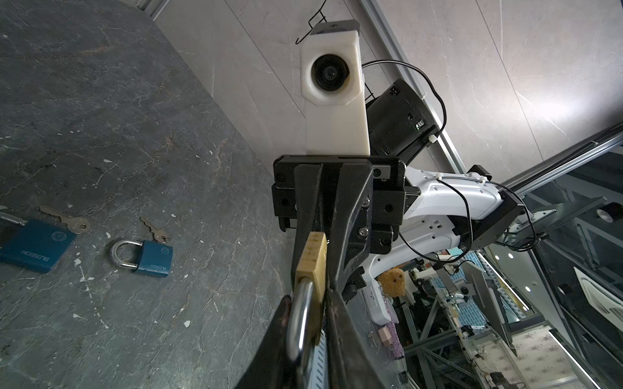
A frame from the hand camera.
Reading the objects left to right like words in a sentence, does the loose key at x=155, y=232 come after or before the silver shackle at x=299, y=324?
before
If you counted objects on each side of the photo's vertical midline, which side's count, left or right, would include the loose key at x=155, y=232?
left
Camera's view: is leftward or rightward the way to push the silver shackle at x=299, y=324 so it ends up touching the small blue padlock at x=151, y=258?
leftward
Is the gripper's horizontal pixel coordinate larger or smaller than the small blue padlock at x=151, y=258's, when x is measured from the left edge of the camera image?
larger
